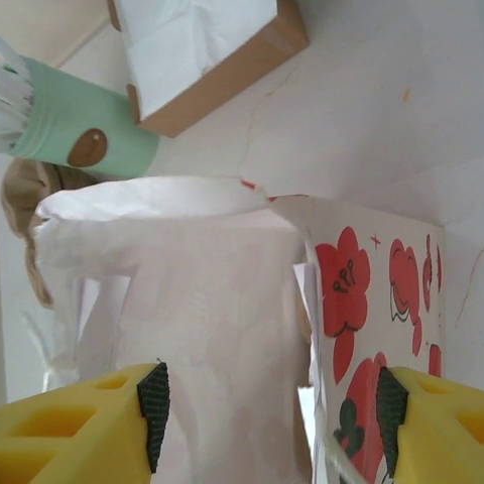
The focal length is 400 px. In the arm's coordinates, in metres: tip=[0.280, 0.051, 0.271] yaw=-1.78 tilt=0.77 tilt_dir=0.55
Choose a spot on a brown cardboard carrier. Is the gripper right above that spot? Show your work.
Brown cardboard carrier: at (281, 39)
Going straight down, the gripper lands at: (452, 304)
Error right in the image ≈ -0.141 m
Error up in the image ≈ 0.243 m
Image right, in the arm's axes = (cos(yaw), sin(yaw)) = (cos(-1.78), sin(-1.78)) = (-0.208, -0.978)
Image up, in the arm's axes = (-sin(yaw), cos(yaw)) = (0.978, -0.208)
Move = error right × image right + error up × image up = -0.141 × (-0.208, -0.978) + 0.243 × (0.978, -0.208) = (0.267, 0.087) m
Target = tip + move = (0.280, 0.051) + (0.267, 0.087) = (0.547, 0.138) m
Length of the move = √(0.267² + 0.087²) = 0.281 m
Lined up (within 0.02 m)? 0.281 ≥ 0.02, so no
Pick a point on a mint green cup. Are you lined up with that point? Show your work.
Mint green cup: at (82, 126)
Going straight down, the gripper lands at: (452, 304)
Error right in the image ≈ -0.350 m
Error up in the image ≈ 0.178 m
Image right, in the arm's axes = (cos(yaw), sin(yaw)) = (cos(-1.78), sin(-1.78)) = (-0.208, -0.978)
Image up, in the arm's axes = (-sin(yaw), cos(yaw)) = (0.978, -0.208)
Move = error right × image right + error up × image up = -0.350 × (-0.208, -0.978) + 0.178 × (0.978, -0.208) = (0.247, 0.305) m
Target = tip + move = (0.280, 0.051) + (0.247, 0.305) = (0.527, 0.356) m
Length of the move = √(0.247² + 0.305²) = 0.392 m
Lined up (within 0.02 m)? 0.392 ≥ 0.02, so no
